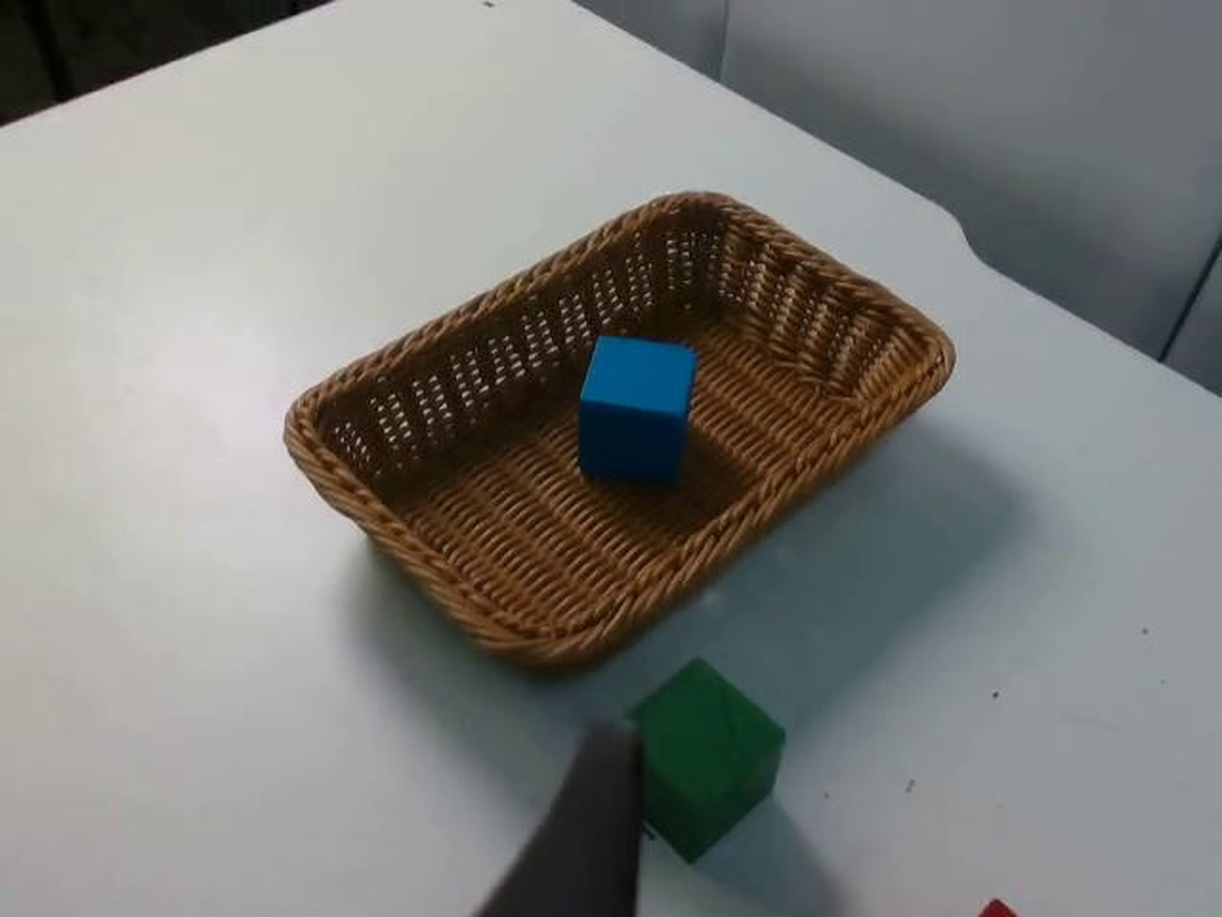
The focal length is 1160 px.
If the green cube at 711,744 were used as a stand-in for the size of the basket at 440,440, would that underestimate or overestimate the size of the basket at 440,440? Underestimate
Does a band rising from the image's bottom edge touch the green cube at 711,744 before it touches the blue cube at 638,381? Yes
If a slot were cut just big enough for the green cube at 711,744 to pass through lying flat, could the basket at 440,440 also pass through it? No
